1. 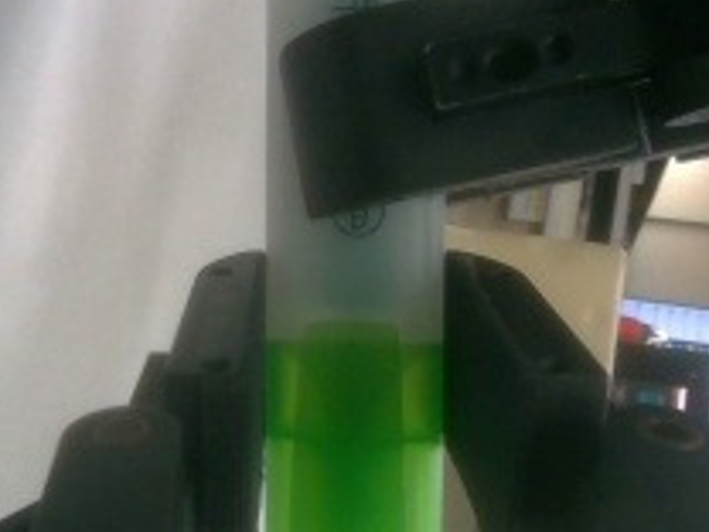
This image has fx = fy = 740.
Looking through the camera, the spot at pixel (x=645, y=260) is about 145.3 inches away.
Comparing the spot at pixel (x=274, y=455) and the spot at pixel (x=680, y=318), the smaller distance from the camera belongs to the spot at pixel (x=274, y=455).
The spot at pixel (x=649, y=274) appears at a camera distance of 144.2 inches.
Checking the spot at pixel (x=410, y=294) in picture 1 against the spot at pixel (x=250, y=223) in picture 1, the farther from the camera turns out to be the spot at pixel (x=250, y=223) in picture 1.
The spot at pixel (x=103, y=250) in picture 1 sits 6.1 inches from the camera.
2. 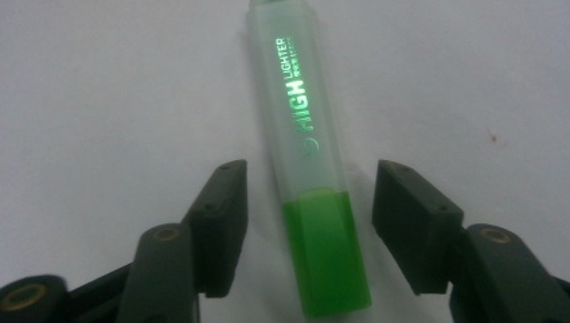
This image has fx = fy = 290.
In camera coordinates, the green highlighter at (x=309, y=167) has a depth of 4.2 inches.
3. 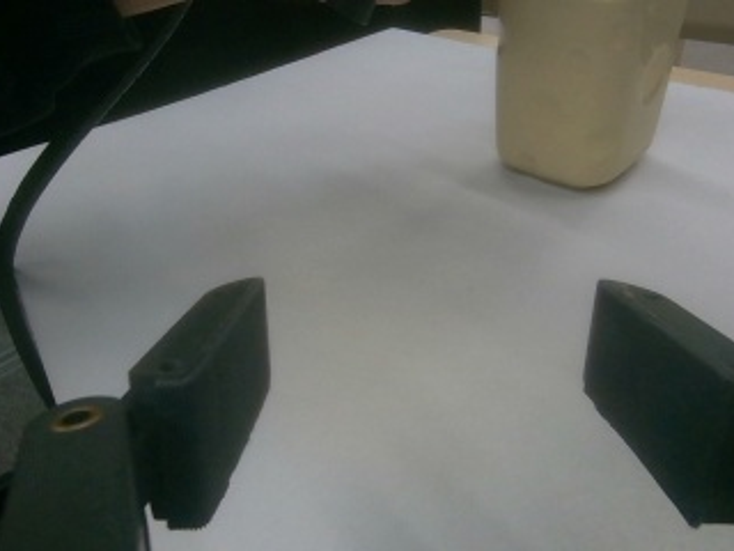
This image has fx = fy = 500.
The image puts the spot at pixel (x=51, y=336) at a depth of 10.5 inches.
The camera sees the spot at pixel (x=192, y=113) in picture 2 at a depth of 4.8 inches.
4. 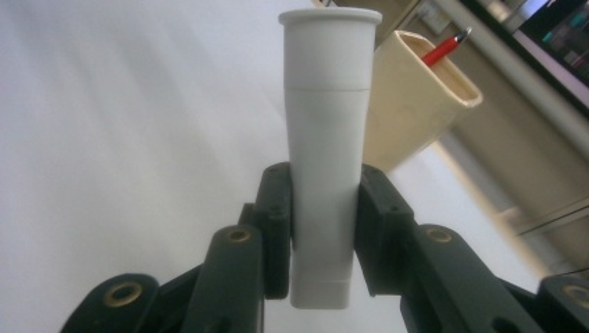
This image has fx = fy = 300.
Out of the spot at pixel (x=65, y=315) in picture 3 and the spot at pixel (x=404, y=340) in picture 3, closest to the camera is the spot at pixel (x=404, y=340) in picture 3.
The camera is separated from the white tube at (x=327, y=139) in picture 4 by 3.2 inches.
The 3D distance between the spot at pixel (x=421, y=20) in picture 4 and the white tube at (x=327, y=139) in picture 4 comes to 64.1 inches.
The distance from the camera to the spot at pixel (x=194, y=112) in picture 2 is 4.8 inches.
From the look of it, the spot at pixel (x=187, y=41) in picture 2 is 5.0 inches from the camera.
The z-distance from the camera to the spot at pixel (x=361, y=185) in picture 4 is 3.4 inches.
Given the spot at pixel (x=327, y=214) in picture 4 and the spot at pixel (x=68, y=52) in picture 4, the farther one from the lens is the spot at pixel (x=68, y=52) in picture 4.
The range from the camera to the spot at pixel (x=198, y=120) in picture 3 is 18.9 inches.
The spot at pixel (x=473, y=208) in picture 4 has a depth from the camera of 15.4 inches.
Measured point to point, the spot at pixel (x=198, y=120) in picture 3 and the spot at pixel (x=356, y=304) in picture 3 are 12.5 inches apart.
